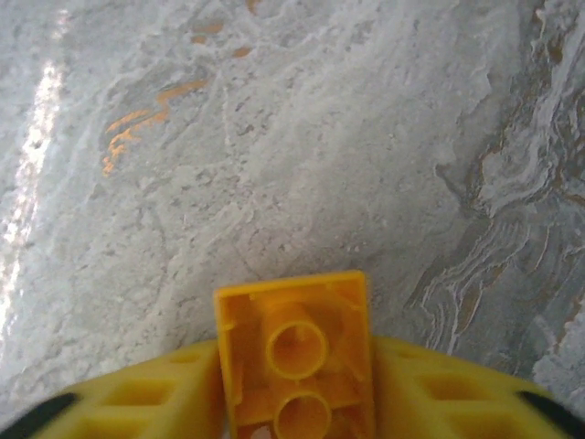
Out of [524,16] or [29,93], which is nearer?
[29,93]

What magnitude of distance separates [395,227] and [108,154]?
77 mm

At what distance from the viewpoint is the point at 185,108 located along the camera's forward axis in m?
0.089

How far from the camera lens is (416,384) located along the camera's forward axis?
67mm

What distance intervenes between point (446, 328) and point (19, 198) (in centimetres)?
11.9

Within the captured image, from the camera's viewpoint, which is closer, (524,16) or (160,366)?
(160,366)

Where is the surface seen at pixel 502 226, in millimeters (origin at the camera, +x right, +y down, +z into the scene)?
(63, 2, 107)

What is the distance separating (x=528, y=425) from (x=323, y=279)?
1.66 inches

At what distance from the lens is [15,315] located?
0.085 metres

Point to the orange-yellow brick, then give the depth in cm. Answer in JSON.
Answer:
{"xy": [292, 352], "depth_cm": 8.1}

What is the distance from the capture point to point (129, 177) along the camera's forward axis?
8.8cm

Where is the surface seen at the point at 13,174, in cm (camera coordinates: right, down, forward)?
(-6.6, -1.1, 8.3)

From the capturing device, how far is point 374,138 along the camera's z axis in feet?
0.322

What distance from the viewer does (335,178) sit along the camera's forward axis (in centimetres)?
9.7

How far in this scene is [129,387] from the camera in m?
0.070

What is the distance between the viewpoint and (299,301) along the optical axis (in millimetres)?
83

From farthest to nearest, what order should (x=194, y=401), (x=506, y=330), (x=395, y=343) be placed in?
(x=506, y=330), (x=395, y=343), (x=194, y=401)

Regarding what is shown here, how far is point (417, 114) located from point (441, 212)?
2.9 centimetres
